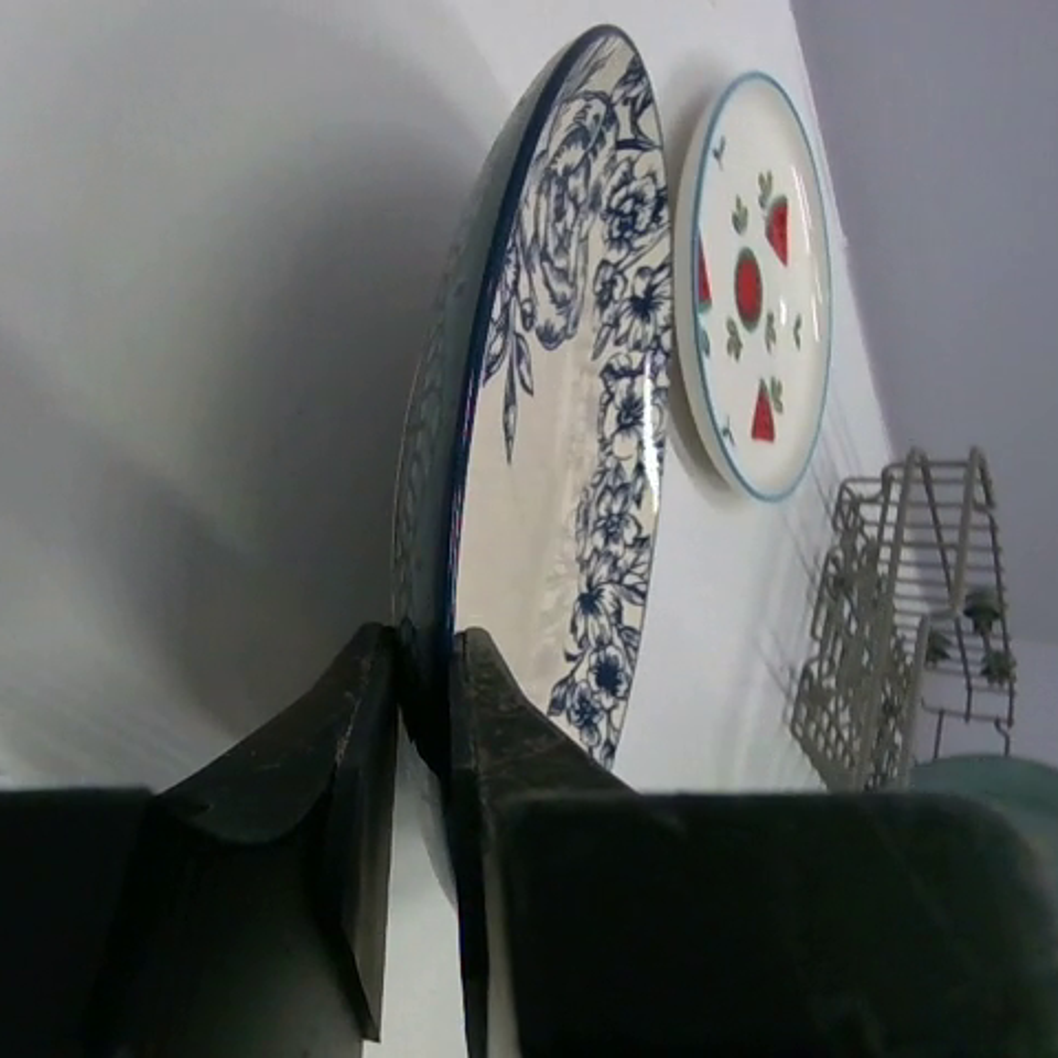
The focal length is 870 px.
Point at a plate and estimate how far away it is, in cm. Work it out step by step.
Position in the image: (752, 232)
Endpoints: (748, 73), (758, 499)
Size in pixels = √((758 - 748)² + (499 - 73)²) = 426 px
True size ≈ 20.0 cm
Distance = focal length × true size / size in pixels = 870 × 20.0 / 426 = 40.8 cm
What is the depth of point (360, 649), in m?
0.128
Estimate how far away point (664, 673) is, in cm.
38.8
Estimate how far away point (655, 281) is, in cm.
25.5
